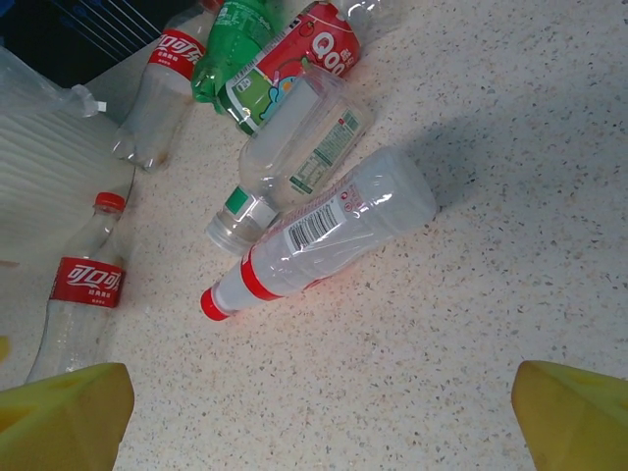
### Turn this photo 90° to the right: does the red-labelled bottle @ (x=90, y=272) end up below or above the green bottle @ (x=242, y=28)?
Above

### If this picture were rotated 180 degrees, would the red-labelled bottle @ (x=90, y=272) end up to the left or right of the green bottle @ (x=242, y=28)?
Right

